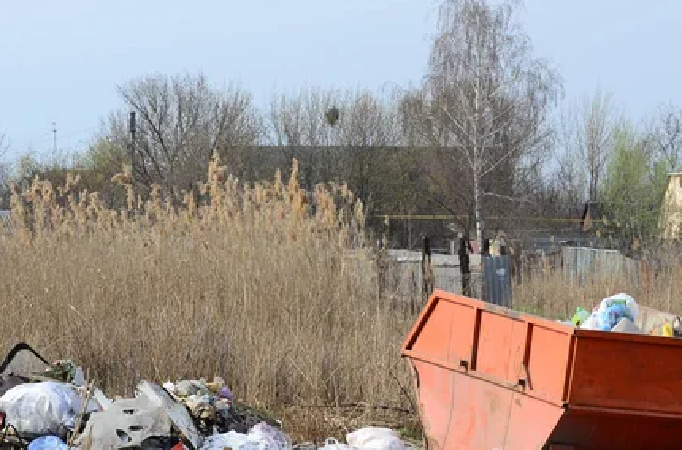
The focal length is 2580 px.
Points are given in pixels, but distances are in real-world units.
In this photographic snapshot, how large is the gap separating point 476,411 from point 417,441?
7.96 ft

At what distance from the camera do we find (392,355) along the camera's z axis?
2500cm

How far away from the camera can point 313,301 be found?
86.3 feet

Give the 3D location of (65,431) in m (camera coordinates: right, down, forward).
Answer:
(-1.97, 1.48, 18.44)

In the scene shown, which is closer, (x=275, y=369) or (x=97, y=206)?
(x=275, y=369)

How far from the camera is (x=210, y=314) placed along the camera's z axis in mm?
25196

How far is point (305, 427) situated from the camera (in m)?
21.5

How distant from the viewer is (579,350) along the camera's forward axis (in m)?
17.7

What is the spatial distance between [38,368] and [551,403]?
18.6ft

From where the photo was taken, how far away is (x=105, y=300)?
2539cm

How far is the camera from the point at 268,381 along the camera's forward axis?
942 inches

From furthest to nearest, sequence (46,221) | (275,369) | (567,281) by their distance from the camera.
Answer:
(567,281) > (46,221) > (275,369)

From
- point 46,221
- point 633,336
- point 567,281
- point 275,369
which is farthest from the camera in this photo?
point 567,281

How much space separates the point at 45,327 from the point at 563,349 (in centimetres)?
837

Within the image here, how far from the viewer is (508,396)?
19218 millimetres

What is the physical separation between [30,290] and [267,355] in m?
2.69

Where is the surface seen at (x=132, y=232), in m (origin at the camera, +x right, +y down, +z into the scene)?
(-2.25, 0.08, 27.83)

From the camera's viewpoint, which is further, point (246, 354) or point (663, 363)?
point (246, 354)

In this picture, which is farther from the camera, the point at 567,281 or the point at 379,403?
the point at 567,281

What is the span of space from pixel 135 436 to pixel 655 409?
3.67 meters

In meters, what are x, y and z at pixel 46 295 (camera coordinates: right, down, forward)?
(-2.86, 0.69, 25.12)

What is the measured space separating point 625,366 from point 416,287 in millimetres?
10944

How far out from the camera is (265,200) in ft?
98.0
